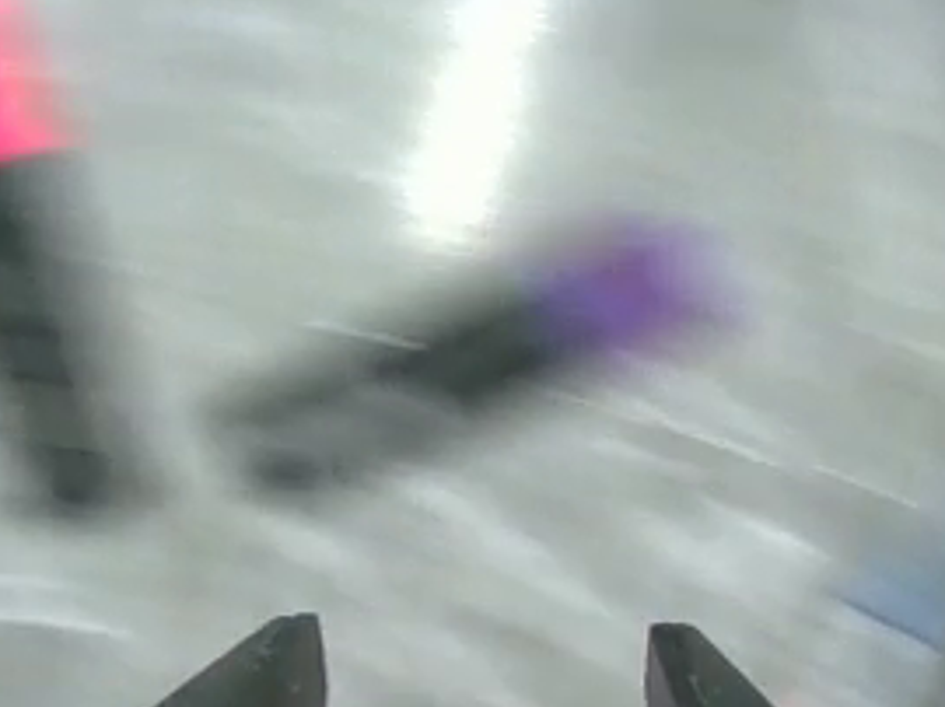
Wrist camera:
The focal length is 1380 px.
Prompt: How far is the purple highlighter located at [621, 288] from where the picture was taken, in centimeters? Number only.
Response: 30.0

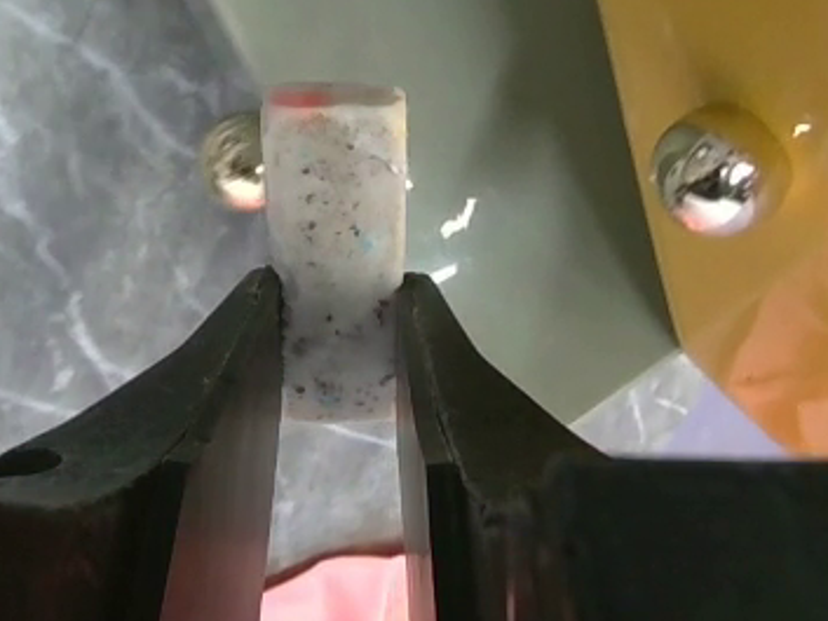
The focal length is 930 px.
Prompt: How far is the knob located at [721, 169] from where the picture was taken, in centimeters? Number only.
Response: 15.5

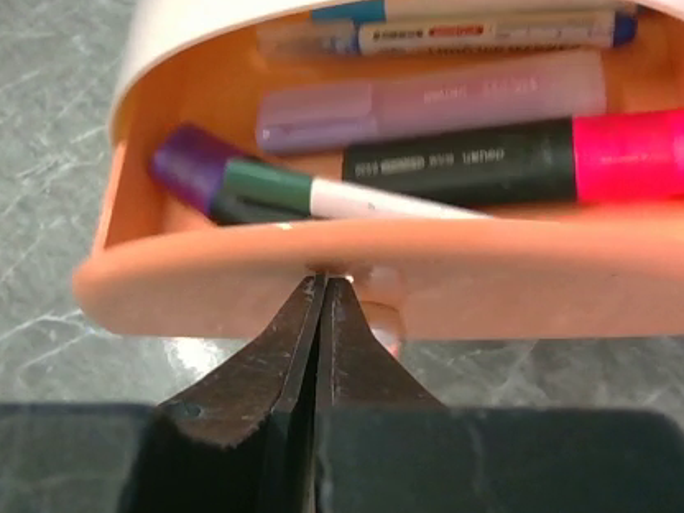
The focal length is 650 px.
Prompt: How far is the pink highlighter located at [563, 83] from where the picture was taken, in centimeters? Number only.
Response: 19.8

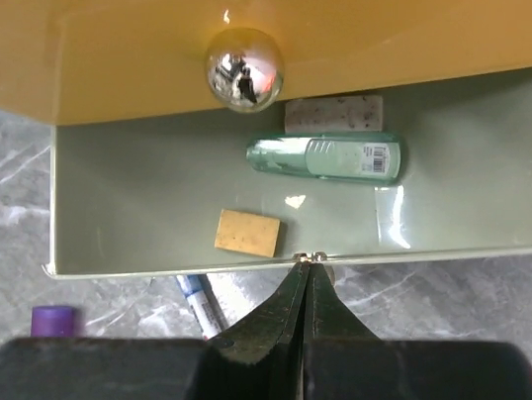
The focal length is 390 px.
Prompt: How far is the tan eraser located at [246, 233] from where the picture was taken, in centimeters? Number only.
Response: 22.1

